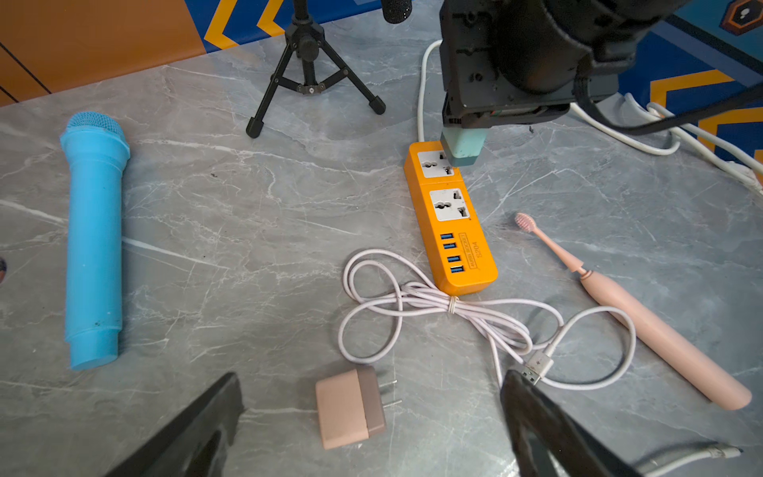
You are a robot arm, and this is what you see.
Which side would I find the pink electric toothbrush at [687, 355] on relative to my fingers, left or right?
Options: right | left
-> right
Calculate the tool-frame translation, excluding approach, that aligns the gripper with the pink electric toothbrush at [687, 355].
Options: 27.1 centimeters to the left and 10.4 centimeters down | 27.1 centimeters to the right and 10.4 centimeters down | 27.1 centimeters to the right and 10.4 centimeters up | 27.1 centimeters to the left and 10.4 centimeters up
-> 27.1 centimeters to the right and 10.4 centimeters down
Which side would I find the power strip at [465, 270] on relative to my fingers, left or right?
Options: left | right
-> right
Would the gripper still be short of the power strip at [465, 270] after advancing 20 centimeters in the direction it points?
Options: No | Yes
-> No
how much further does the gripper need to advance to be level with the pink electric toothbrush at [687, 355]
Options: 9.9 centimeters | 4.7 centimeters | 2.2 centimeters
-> 9.9 centimeters
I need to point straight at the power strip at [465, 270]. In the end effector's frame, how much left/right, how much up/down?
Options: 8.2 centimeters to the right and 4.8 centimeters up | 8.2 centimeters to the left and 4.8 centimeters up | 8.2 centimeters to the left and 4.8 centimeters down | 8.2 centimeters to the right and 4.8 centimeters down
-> 8.2 centimeters to the right and 4.8 centimeters down
